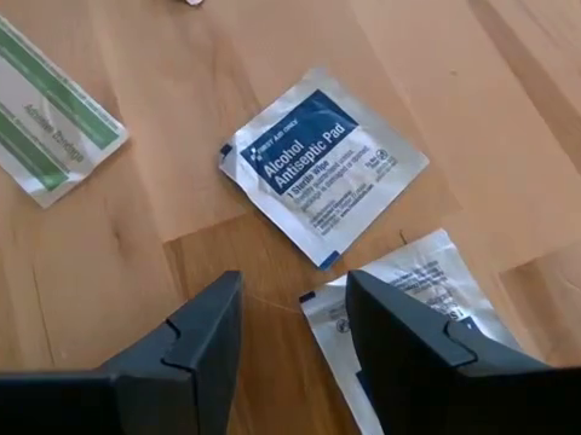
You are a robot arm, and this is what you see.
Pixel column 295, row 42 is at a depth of 141 millimetres.
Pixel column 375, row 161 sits 131 millimetres from the camera.
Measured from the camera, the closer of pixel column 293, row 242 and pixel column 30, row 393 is pixel column 30, row 393.
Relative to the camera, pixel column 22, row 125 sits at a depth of 120 millimetres.
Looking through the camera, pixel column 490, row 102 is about 143 millimetres away.
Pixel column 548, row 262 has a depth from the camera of 127 millimetres.
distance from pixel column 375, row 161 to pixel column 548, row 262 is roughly 62 millimetres
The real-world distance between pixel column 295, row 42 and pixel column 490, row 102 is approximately 72 millimetres.
